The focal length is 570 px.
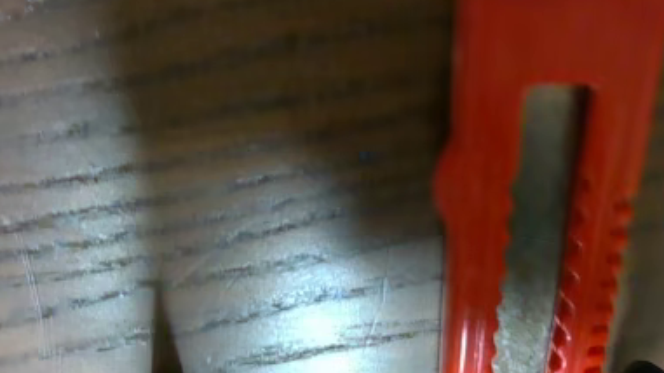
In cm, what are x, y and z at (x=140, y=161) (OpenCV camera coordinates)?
(-2.6, -0.3, 8.0)

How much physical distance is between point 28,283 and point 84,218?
15mm

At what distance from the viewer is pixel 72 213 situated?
8.4 centimetres

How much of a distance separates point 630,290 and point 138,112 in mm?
78

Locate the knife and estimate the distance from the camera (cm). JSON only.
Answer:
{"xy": [535, 232], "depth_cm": 8.0}

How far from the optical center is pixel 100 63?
0.247 ft

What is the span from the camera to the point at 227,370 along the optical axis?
9.4 cm

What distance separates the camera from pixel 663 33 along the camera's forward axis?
0.221 ft

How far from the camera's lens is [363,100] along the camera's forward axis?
0.08 metres

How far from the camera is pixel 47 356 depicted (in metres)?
0.09

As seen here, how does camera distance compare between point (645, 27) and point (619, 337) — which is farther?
point (619, 337)

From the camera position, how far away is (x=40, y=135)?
79mm

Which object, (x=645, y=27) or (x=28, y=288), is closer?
(x=645, y=27)

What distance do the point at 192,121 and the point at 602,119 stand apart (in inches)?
2.12

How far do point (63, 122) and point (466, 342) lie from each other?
0.212 feet

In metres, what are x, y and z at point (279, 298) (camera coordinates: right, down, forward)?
(-0.008, 0.018, 0.088)

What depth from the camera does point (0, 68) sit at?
76 mm

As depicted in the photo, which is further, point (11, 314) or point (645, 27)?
point (11, 314)
